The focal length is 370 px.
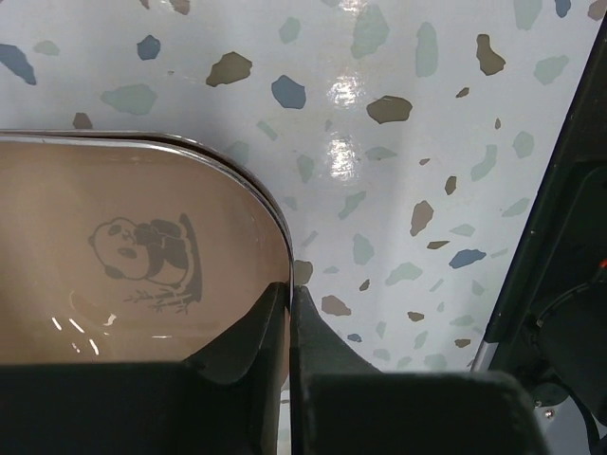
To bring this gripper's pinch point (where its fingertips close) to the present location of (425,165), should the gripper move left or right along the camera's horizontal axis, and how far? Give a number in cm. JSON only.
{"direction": "right", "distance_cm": 6.5}

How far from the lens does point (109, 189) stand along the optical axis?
0.527 feet

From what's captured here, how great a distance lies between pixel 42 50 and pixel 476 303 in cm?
25.7

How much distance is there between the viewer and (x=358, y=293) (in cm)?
21.9

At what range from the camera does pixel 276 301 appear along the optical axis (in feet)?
0.39

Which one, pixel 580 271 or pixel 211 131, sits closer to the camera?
pixel 211 131

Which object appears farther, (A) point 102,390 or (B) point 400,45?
(B) point 400,45

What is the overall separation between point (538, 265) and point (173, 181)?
211 millimetres

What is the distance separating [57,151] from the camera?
15.0 centimetres

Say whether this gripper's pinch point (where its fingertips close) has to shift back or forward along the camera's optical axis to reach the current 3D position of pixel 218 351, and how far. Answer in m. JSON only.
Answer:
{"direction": "back", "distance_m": 0.067}

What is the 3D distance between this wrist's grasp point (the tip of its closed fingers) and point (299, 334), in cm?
5.6

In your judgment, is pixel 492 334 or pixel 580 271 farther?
pixel 492 334

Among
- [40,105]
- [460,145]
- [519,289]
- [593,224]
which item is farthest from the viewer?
[519,289]

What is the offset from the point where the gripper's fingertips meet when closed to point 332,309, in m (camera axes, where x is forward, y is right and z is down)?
(0.074, 0.022, 0.023)

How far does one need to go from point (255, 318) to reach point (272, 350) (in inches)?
0.83

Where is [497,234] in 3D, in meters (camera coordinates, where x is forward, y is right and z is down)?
(0.210, 0.107, 0.002)

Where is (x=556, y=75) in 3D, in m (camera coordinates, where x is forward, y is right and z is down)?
(0.167, 0.113, -0.071)

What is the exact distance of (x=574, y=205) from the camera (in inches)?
7.76

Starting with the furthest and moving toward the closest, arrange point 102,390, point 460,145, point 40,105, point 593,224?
point 593,224 → point 460,145 → point 40,105 → point 102,390

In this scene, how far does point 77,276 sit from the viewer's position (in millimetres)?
180

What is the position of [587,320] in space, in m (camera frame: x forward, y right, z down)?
(0.200, 0.152, 0.049)

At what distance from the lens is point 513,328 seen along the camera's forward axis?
0.24m

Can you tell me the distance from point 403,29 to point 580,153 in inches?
4.58

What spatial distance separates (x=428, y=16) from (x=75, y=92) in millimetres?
145

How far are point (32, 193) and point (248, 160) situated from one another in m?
0.09

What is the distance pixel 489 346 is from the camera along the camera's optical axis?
257 millimetres

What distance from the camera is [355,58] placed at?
0.501 feet
